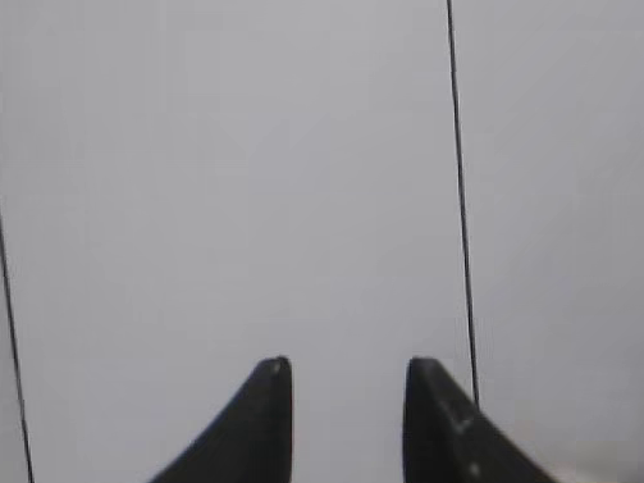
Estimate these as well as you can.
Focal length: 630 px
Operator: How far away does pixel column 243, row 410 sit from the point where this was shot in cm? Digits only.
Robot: 9.5
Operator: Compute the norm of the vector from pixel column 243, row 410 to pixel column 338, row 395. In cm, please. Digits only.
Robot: 47.4
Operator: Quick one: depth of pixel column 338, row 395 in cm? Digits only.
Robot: 55.6
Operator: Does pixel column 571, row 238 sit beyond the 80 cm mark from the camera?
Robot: no
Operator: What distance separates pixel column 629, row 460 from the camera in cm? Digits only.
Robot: 56.6
